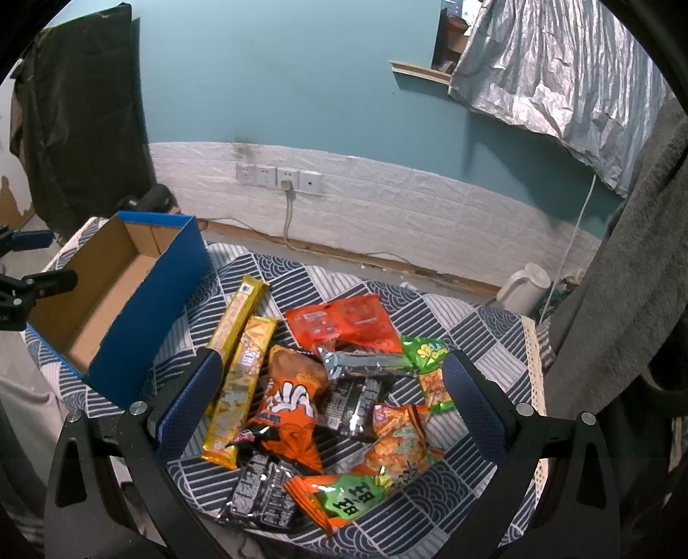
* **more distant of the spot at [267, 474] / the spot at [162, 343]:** spot at [162, 343]
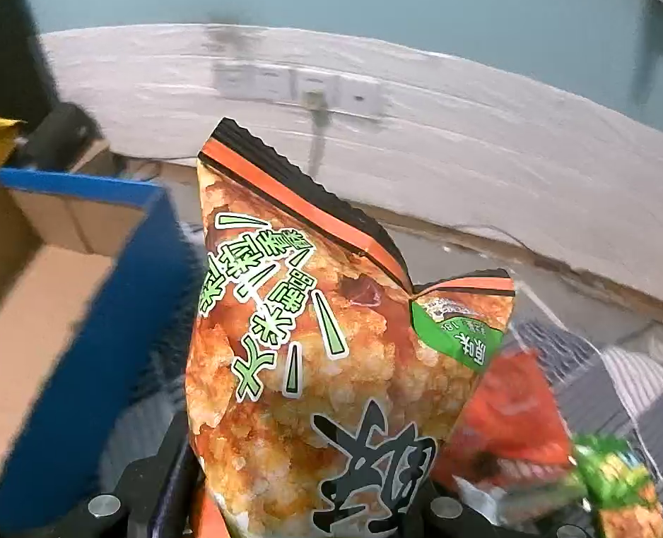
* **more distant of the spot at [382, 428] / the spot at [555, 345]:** spot at [555, 345]
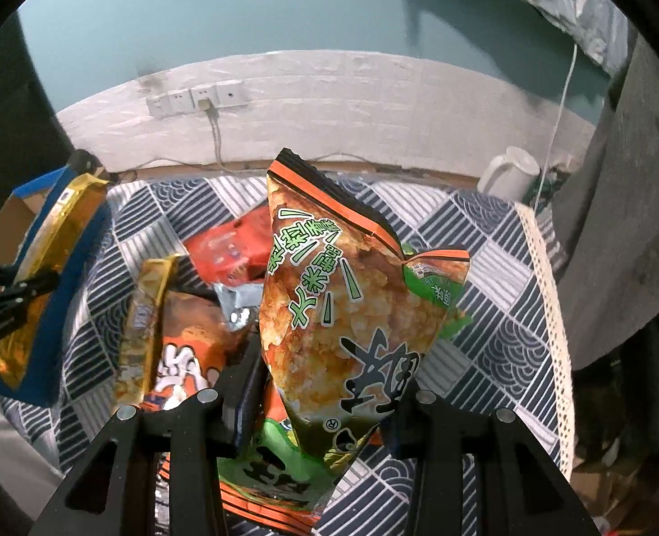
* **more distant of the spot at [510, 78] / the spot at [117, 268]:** spot at [510, 78]
